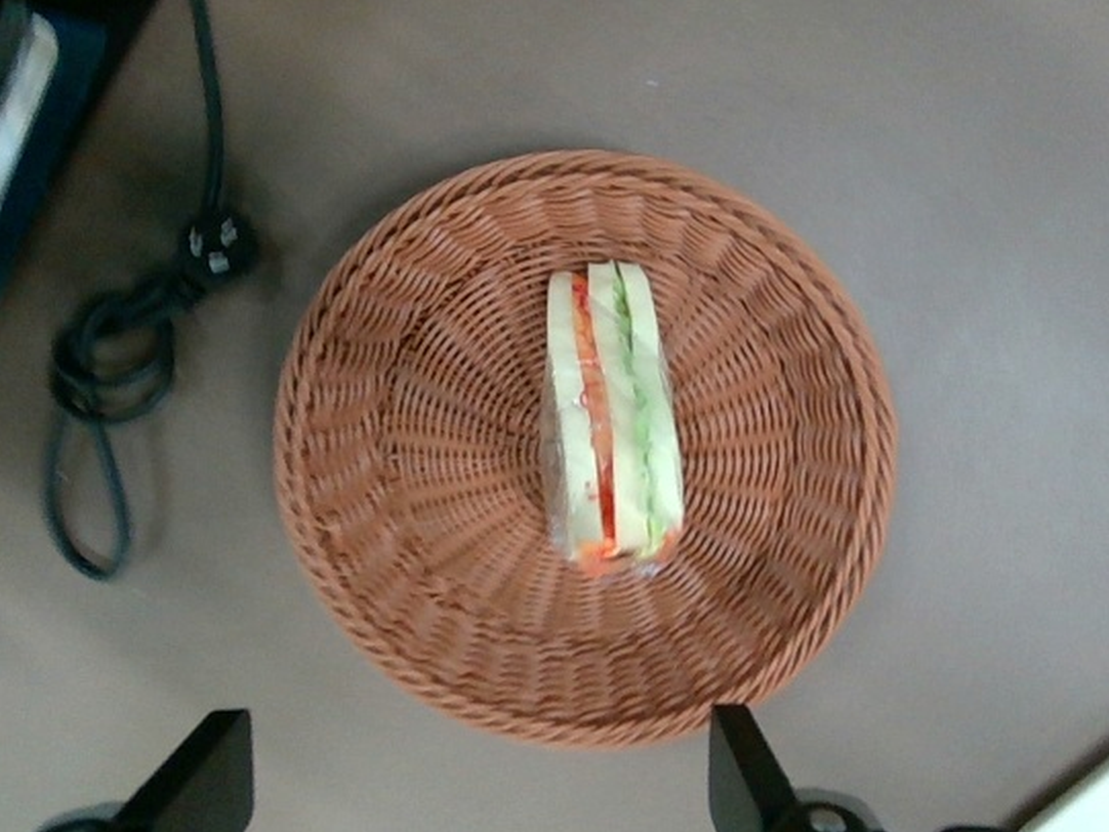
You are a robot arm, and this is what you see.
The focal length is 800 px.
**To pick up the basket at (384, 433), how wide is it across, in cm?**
28.9 centimeters.

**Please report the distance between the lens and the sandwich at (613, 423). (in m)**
0.328 meters.

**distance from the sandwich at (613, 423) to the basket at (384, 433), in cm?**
14.8 centimeters.

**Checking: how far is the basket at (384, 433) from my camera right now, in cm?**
41.6 centimeters.

